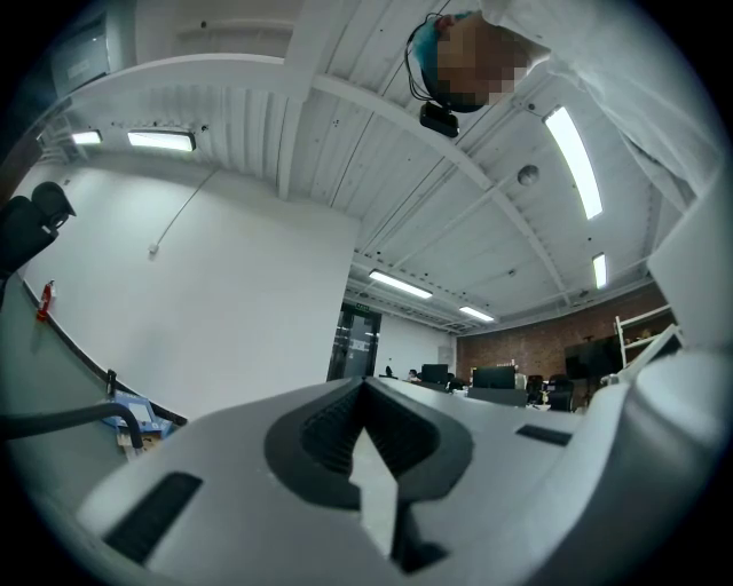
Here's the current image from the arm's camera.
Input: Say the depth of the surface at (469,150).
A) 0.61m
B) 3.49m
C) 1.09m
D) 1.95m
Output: C)
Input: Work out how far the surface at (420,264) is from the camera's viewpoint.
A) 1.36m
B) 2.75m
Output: B)
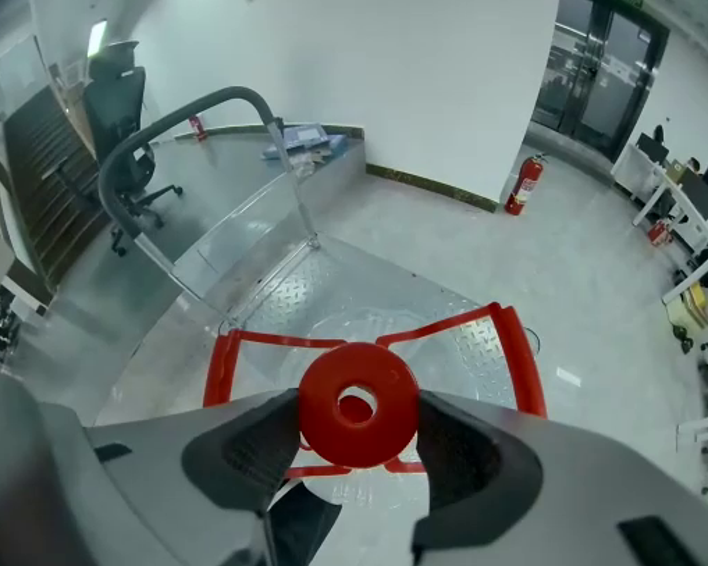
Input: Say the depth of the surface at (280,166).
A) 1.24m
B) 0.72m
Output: A)
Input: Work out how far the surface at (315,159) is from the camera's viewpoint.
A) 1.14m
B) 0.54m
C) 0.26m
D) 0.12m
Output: A)
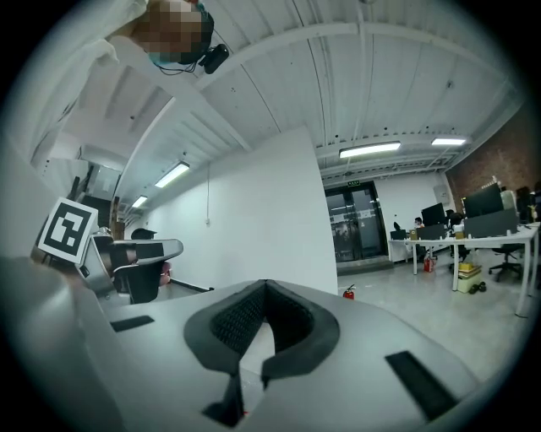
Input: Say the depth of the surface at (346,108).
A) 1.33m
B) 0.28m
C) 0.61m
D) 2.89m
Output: A)
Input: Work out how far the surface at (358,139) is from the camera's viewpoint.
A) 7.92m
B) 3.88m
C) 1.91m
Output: C)
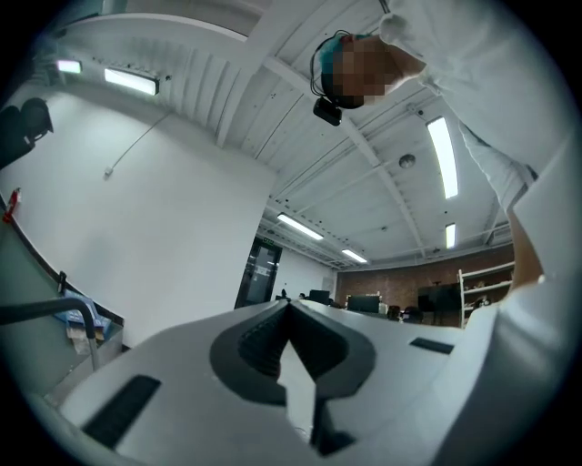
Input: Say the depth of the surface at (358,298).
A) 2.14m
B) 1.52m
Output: A)
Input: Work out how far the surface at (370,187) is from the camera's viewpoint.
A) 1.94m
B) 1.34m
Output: A)
